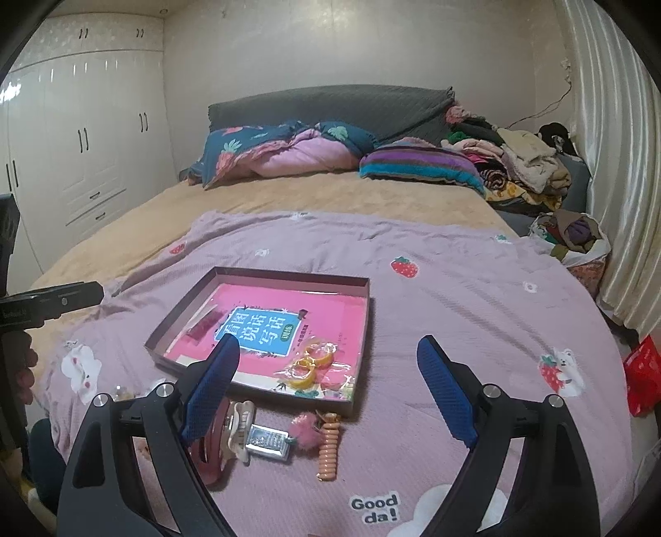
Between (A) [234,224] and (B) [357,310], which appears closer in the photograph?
(B) [357,310]

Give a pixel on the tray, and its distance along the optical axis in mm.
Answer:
[288,277], 449 mm

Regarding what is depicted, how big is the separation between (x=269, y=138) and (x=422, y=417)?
1.400 meters

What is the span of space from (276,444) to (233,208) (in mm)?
877

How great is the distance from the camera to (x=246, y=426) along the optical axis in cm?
22.4

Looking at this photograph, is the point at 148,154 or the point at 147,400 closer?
the point at 147,400

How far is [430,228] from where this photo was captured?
0.650 meters

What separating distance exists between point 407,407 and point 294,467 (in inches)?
5.63

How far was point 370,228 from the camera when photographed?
2.150 feet

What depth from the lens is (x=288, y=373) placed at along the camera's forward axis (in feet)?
0.995

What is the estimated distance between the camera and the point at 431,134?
5.504ft

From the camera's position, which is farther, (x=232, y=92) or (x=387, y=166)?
(x=232, y=92)

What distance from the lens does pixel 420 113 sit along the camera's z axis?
1.622 m

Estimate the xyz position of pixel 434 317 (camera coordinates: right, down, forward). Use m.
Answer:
(0.167, 0.072, 0.370)

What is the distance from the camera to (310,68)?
67.53 inches

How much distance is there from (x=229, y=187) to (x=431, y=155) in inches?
41.66

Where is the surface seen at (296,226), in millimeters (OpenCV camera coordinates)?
(-87, -119, 670)

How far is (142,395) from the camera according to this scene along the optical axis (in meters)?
0.256
